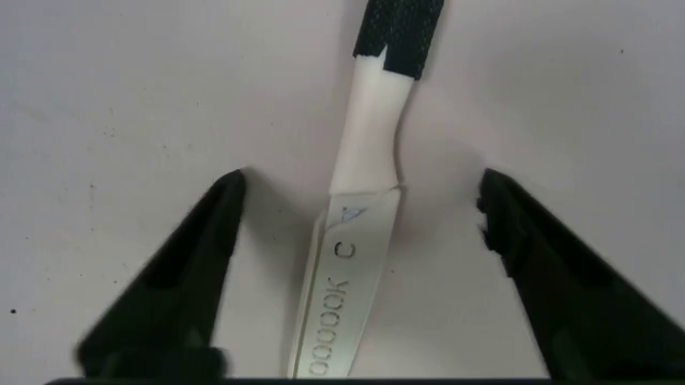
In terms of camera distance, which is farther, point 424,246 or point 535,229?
point 424,246

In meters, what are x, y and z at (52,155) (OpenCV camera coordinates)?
(-0.101, -0.013, 0.122)

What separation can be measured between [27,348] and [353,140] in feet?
0.533

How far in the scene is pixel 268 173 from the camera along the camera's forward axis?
0.121 meters

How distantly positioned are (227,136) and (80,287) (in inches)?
3.44

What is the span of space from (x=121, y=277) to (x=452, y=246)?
0.419ft

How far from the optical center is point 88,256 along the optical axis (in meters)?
0.132

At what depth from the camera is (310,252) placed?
12.7cm

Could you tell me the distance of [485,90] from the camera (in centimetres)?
11.2

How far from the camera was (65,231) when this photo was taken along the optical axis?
0.426ft

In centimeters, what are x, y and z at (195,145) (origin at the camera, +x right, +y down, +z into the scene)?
(-4.9, -1.6, 11.9)

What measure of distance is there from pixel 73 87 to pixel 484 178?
140 mm

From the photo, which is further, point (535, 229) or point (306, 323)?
point (306, 323)

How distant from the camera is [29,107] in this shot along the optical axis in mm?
117

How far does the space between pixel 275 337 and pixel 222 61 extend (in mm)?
108

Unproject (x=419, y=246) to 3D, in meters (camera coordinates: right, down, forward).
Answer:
(0.029, 0.020, 0.128)

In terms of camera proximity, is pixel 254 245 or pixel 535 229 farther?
pixel 254 245

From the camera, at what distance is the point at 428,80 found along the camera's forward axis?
113mm

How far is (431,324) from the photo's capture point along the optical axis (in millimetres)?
138

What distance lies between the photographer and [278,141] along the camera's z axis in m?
0.118

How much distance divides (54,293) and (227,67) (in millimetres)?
114
